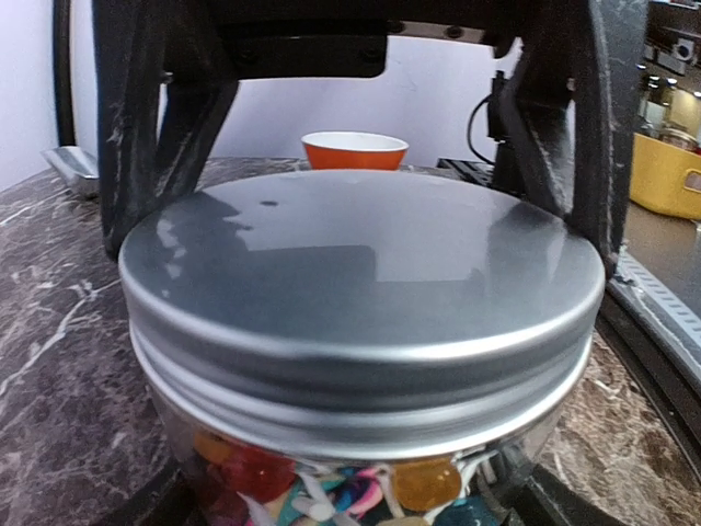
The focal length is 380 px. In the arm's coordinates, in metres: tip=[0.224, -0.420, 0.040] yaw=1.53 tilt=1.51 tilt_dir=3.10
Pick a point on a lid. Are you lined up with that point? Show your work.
Lid: pixel (364, 315)
Going straight down, the gripper lands at: (350, 464)
Gap right in the picture ~ -0.003 m
Gap up in the picture ~ -0.024 m (as if seen from straight overhead; perspective puts the point's pixel above the landing spot)
Picture right, in the arm's axes = (cos(yaw), sin(yaw)) = (cos(1.53), sin(1.53)) = (0.041, 0.999)
Picture up, in the arm's axes = (-sin(yaw), cos(yaw)) = (-0.999, 0.041)
Move = gap right * picture right + gap up * picture up = -0.003 * (0.041, 0.999) + (-0.024) * (-0.999, 0.041) = (0.024, -0.004) m
Target = tip + move = (0.224, -0.420) + (0.024, -0.004) = (0.248, -0.424) m
Length of the move = sqrt(0.024**2 + (-0.004)**2) = 0.024 m
Lined up (within 0.02 m)? 0.024 >= 0.02, so no
